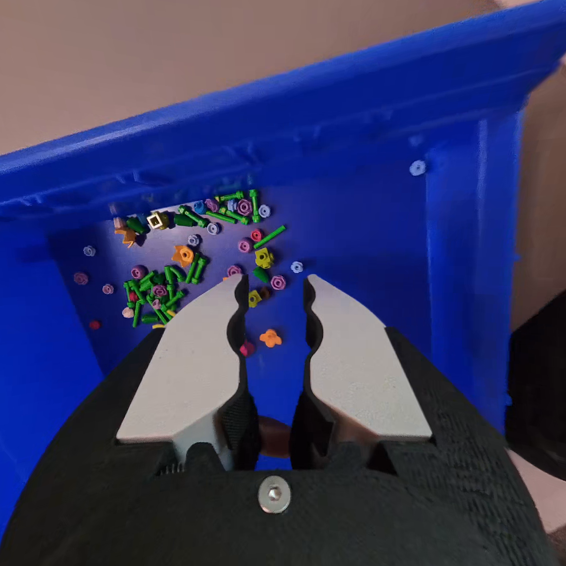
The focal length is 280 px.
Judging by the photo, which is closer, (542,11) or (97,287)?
(542,11)

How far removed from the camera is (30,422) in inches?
6.75

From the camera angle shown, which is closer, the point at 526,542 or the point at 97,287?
the point at 526,542

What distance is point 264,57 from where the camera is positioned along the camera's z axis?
0.162 metres

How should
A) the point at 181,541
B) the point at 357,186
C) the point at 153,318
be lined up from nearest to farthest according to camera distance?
the point at 181,541
the point at 357,186
the point at 153,318

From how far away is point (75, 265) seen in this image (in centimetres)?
20.8

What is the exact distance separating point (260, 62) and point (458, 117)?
110 mm

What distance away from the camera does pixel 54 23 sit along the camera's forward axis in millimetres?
172

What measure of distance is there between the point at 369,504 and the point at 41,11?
0.909ft

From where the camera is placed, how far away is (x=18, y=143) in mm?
193

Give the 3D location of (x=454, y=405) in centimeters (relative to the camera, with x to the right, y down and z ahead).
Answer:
(4.1, 3.0, 6.8)

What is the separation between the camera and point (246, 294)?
0.415 ft

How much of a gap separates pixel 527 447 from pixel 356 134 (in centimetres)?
22.3

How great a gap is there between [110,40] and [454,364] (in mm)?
276

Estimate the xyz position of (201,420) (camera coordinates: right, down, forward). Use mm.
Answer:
(-19, 32, 63)

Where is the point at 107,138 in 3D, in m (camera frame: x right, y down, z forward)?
(-0.052, -0.042, 0.085)

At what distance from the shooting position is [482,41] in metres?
0.070

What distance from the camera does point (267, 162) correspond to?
130 mm

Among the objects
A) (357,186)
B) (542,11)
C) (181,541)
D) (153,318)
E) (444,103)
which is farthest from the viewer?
(153,318)

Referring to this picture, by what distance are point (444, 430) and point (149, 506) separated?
6.1 centimetres

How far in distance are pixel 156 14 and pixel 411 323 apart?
234mm

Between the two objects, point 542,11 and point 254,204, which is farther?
point 254,204

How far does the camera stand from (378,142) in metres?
0.128
